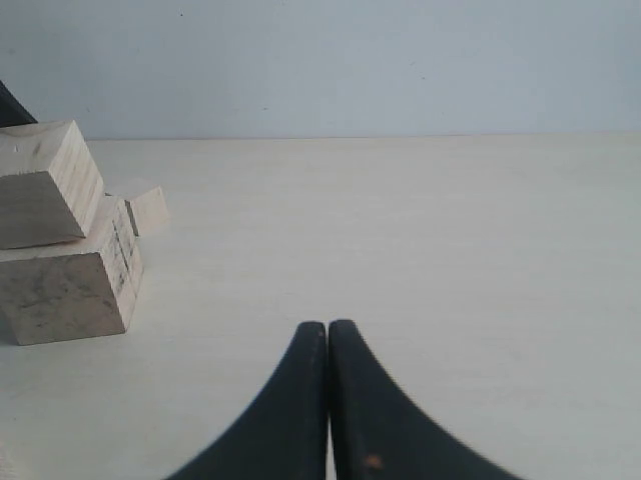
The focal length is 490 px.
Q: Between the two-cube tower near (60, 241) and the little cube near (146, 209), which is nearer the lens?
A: the two-cube tower
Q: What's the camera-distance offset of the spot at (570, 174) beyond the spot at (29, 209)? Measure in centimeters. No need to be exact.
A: 23 cm
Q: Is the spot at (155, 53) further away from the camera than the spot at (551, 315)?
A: yes
